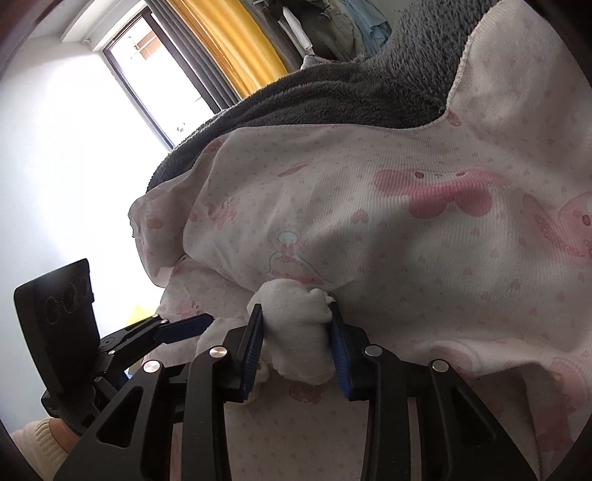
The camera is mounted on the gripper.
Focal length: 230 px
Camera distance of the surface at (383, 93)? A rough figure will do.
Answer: 6 inches
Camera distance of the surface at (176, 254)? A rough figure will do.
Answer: 14 inches
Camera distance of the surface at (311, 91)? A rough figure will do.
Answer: 8 inches
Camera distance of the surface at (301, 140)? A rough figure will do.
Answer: 7 inches
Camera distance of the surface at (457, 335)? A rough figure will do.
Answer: 3 inches
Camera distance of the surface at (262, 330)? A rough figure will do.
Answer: 4 inches
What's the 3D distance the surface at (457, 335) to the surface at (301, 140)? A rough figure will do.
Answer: 7 inches
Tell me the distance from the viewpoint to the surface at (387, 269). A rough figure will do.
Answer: 4 inches
